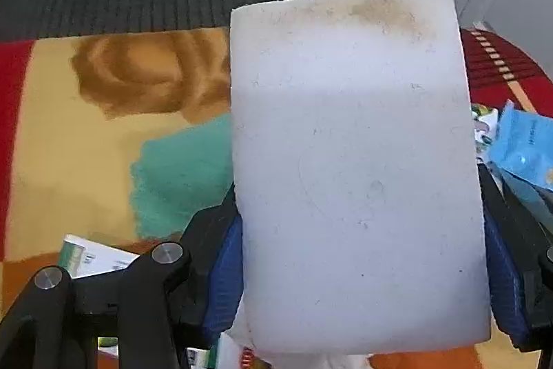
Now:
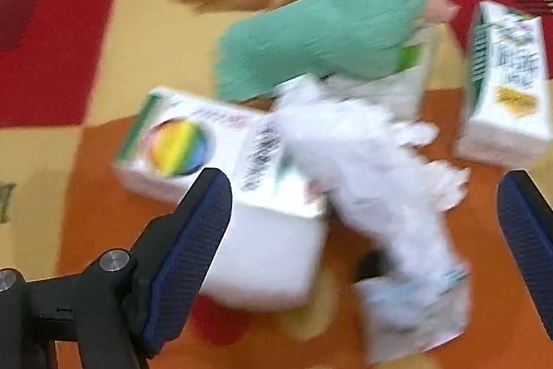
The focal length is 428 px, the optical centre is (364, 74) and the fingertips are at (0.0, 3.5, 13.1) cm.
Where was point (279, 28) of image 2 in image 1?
[196, 158]
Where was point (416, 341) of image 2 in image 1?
out of view
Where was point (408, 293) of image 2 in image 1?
out of view
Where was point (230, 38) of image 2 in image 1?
[145, 165]
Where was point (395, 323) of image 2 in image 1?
out of view
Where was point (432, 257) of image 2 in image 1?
out of view
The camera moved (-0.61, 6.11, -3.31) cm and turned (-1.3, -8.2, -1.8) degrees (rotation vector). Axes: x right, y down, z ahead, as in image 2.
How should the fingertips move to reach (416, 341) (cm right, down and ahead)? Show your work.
Same point in image 1: out of view, so can't triangulate
Estimated depth ~ 15.0 cm
Right of the camera ~ 2.2 cm
Down from the camera ~ 11.0 cm
From the fingertips = (right, down, depth) - fingertips = (2.2, 11.0, 15.0) - (0.0, 3.5, 13.1) = (2.2, 7.5, 1.9) cm
Between the fingers? no
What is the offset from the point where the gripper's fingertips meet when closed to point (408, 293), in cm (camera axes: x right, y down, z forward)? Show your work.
Same point in image 1: out of view, so can't triangulate
Estimated depth ~ 14.3 cm
Right of the camera ~ 1.6 cm
Down from the camera ~ 8.1 cm
From the fingertips = (right, down, depth) - fingertips = (1.6, 8.1, 14.3) - (0.0, 3.5, 13.1) = (1.6, 4.6, 1.2) cm
Between the fingers? no
